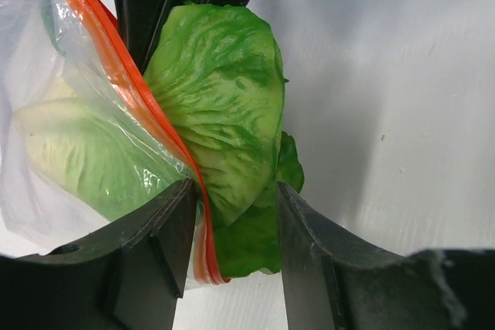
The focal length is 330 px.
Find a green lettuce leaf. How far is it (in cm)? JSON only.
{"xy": [213, 73], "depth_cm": 14.5}
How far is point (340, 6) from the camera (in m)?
0.29
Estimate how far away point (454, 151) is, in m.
0.22
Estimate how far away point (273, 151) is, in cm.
14.4
